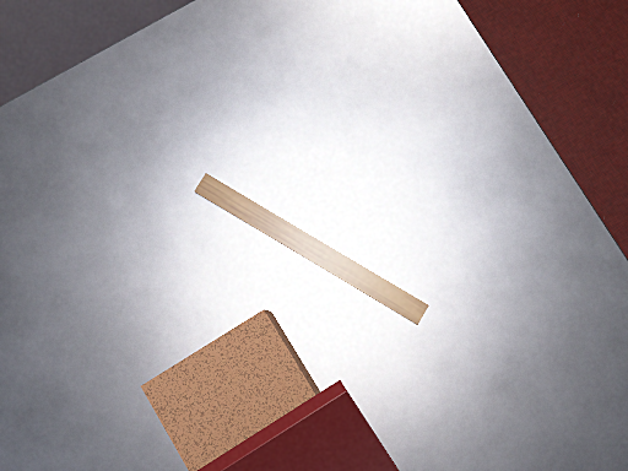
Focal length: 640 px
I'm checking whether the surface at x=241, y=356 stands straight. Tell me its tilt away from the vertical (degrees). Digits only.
90

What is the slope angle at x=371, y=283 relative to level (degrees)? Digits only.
0

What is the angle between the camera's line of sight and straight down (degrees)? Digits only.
8

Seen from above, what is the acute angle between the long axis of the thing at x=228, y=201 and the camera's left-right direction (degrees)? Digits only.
31

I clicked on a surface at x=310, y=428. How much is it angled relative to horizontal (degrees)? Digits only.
46

